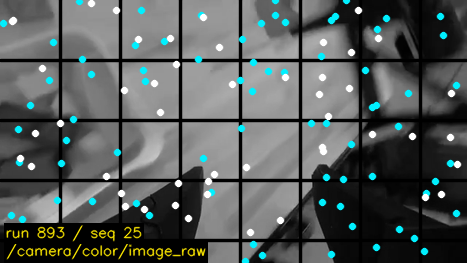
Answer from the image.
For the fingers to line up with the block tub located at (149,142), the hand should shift 10 centimetres left.
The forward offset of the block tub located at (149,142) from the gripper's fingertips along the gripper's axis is 14 centimetres.
